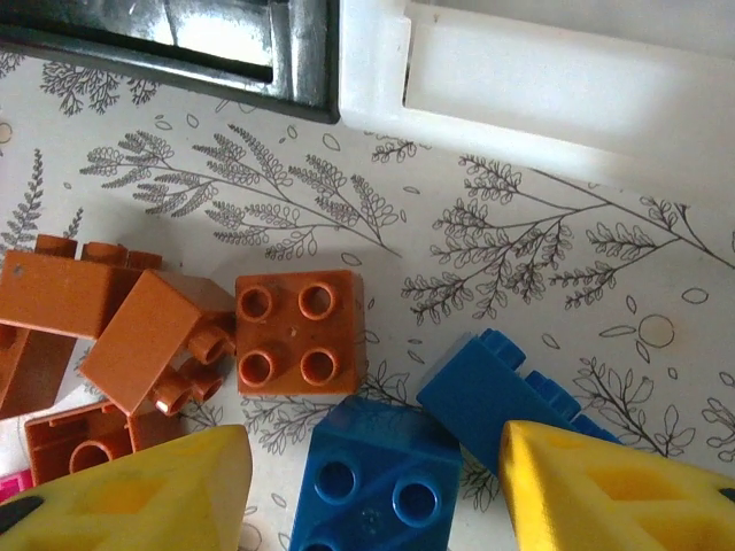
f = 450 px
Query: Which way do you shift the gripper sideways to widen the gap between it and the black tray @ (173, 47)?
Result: right
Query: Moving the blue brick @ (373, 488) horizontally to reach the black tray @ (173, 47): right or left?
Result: left
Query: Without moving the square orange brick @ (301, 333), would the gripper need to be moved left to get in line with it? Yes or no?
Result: yes
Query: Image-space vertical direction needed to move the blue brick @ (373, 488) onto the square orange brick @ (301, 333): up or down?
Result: up
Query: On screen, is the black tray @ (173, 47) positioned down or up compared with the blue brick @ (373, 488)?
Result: up
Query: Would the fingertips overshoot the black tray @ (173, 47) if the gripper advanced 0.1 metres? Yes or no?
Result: yes
